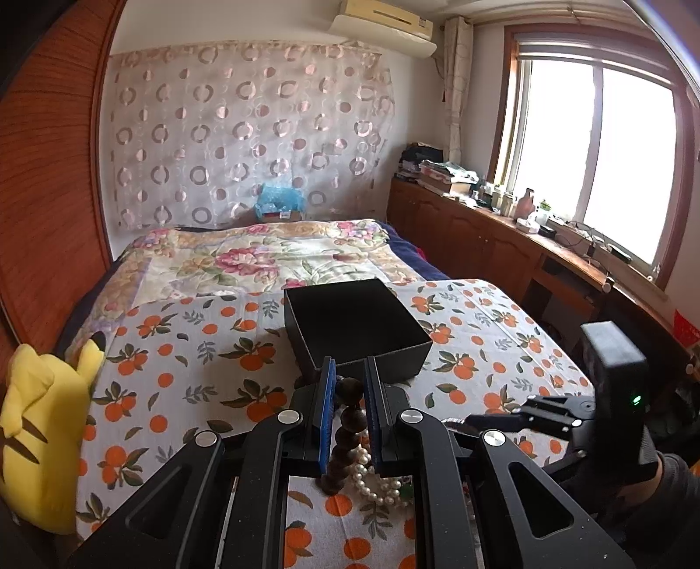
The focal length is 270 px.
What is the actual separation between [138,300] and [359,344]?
2.596 feet

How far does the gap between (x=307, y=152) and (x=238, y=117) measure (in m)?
0.62

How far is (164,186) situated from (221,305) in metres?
1.88

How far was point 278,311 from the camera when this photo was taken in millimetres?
361

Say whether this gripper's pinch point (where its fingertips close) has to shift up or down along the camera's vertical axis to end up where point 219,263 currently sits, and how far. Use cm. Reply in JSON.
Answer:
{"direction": "up", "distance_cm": 17.8}

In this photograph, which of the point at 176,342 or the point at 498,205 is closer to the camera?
the point at 176,342

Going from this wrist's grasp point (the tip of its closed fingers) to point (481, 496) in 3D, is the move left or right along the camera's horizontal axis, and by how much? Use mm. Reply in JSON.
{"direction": "right", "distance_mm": 37}

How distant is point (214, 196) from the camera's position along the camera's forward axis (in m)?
1.75

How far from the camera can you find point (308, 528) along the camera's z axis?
0.487ft

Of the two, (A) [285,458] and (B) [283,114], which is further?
(B) [283,114]

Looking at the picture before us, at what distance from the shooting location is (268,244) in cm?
124.3

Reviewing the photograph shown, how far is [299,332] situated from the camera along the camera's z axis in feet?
0.83

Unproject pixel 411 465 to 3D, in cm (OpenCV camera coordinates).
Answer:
(1.8, 4.8, 6.5)

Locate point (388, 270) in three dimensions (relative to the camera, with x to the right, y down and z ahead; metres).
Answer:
(0.168, -0.117, 1.149)

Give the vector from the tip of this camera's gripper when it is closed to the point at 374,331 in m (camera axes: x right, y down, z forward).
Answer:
(0.032, 0.008, 0.207)

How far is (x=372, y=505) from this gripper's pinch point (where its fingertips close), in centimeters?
14.1

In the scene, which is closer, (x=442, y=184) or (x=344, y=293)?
(x=344, y=293)

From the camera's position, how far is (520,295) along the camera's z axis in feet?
4.12

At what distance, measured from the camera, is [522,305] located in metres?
1.28

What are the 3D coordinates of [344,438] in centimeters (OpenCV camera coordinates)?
(-0.2, 6.9, 11.9)

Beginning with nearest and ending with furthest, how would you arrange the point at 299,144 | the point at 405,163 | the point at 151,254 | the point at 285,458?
the point at 285,458, the point at 151,254, the point at 299,144, the point at 405,163

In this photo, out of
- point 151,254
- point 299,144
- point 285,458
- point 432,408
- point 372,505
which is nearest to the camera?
point 285,458

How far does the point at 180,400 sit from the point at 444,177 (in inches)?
74.86

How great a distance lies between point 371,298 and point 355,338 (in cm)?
6.1

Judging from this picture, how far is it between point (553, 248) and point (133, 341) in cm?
160.6

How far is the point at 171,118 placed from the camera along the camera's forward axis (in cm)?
127.1

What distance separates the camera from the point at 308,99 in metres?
1.60
